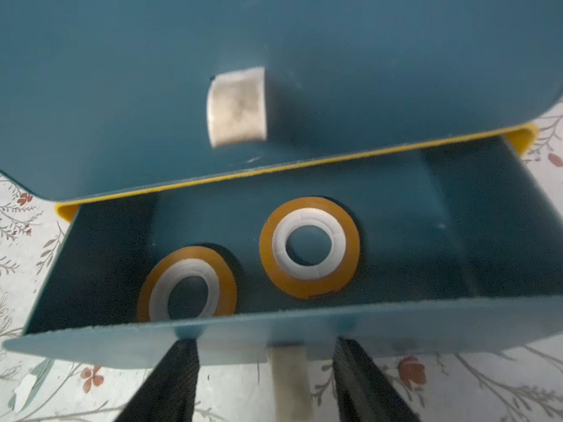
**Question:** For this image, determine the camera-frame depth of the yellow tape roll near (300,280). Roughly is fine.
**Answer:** 15 cm.

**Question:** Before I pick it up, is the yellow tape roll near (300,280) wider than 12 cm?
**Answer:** No.

